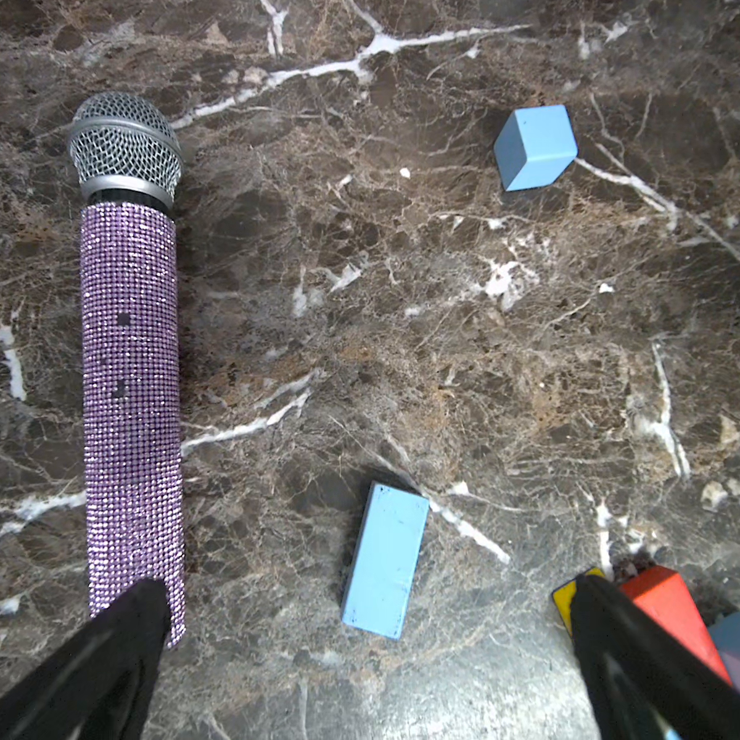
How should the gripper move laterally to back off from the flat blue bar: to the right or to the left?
Left
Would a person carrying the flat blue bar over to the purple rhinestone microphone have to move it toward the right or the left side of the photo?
Left
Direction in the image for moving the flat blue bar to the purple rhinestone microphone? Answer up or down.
Up
